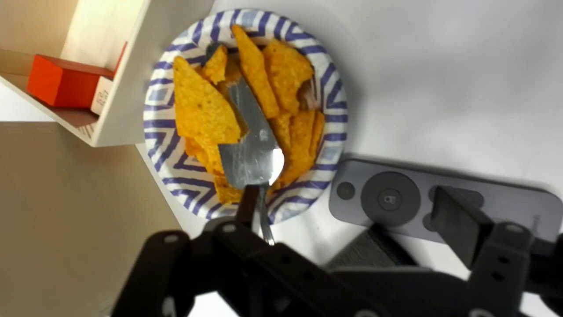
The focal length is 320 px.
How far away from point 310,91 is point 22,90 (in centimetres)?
21.7

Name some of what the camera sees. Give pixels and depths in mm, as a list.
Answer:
- blue markings (334,117): 201 mm
- metal utensil (249,163): 215 mm

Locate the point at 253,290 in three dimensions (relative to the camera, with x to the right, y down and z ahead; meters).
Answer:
(-0.009, 0.039, 0.097)

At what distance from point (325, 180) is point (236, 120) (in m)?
0.071

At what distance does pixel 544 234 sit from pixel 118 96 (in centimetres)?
28.2

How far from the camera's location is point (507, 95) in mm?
202

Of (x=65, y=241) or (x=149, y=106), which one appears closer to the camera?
(x=65, y=241)

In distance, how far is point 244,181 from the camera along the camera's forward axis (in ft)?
0.710

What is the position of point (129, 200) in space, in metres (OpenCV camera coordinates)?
(-0.120, 0.032, 0.251)

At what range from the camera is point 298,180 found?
0.712 ft

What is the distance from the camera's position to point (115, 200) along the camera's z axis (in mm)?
240

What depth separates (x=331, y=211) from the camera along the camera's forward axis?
0.236 metres

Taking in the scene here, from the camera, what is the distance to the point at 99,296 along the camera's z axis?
0.620ft

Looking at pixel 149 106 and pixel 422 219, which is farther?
pixel 149 106

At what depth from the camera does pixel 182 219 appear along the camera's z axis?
287 millimetres

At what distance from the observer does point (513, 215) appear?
194 mm

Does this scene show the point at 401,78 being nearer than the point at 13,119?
Yes

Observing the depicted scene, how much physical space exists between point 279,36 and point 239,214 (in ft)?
0.419
